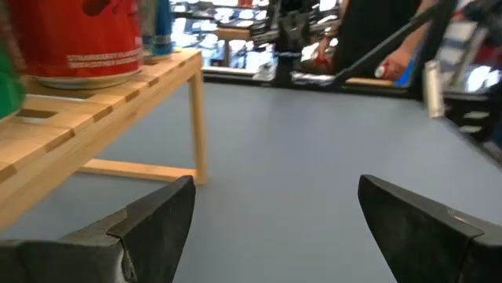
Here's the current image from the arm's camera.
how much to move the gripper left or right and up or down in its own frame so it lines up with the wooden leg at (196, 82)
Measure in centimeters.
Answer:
7.2 centimeters to the left, then 2.4 centimeters up
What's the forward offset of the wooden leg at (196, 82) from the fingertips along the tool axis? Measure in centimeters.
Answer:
roughly 18.3 centimeters
